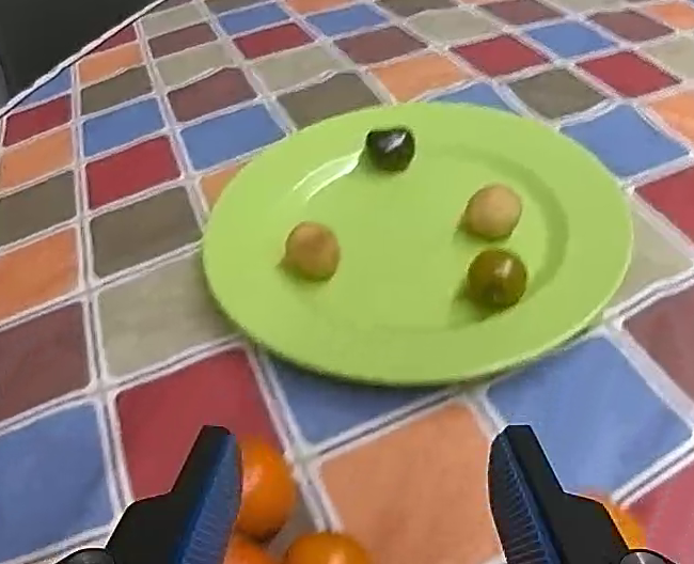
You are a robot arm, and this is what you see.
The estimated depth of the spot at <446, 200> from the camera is 35.9 cm.
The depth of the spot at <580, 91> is 44.7 cm.
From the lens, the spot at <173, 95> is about 51.7 cm away.
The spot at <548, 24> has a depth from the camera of 54.5 cm.
